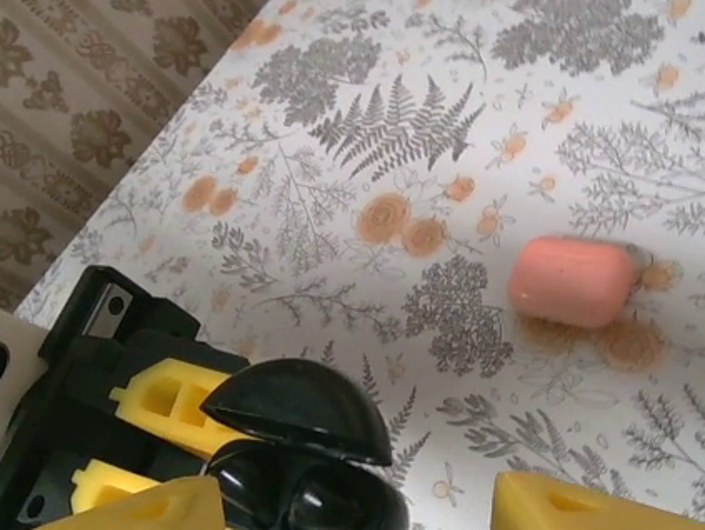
Judging by eye, the spot at pixel [125, 42] is 71 cm from the camera.
The straight-line distance between the spot at pixel [427, 422] and the spot at pixel [232, 280] is 21 cm.
The actual distance between the spot at pixel [149, 27] and the spot at pixel [575, 297] is close to 60 cm.
Between the spot at pixel [125, 42] and the spot at pixel [209, 24], the distance is 10 cm.
From the camera's viewpoint, the closer of the spot at pixel [632, 397] and the spot at pixel [149, 27] is the spot at pixel [632, 397].
